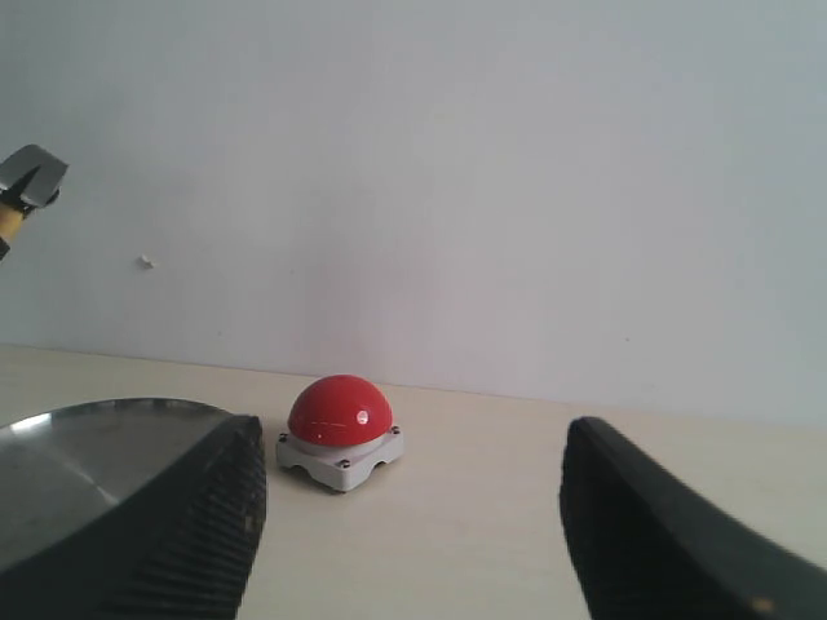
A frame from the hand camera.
Should the TCP slide left or right to align with the red button at x=343, y=410?
Answer:
Left
From the fingertips, how far forward (along the gripper axis) is the red button at x=343, y=410?
Answer:
Approx. 35.8 centimeters
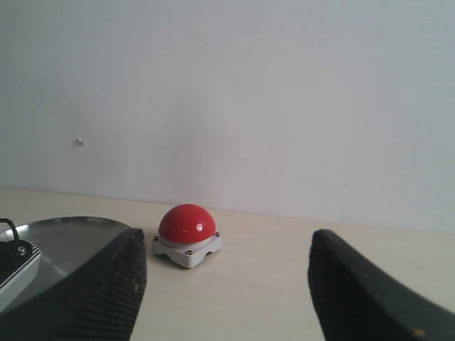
Should the TCP slide left or right to align with the red button at x=187, y=224?
Answer:
Left
From the fingertips, how far forward (along the gripper axis) is the red button at x=187, y=224?
Answer:
Approx. 35.7 centimeters
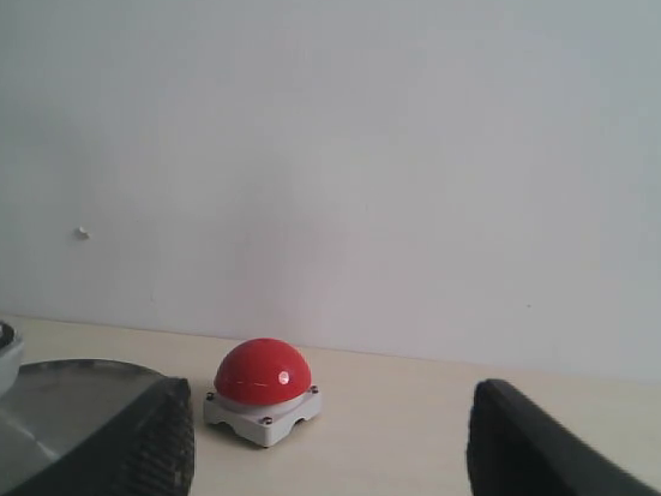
Should the TCP slide left or right to align with the red button at x=263, y=372?
Answer:
Left
From the fingertips, how far forward (along the gripper axis) is the red button at x=263, y=372?
Answer:
Approx. 35.7 centimeters
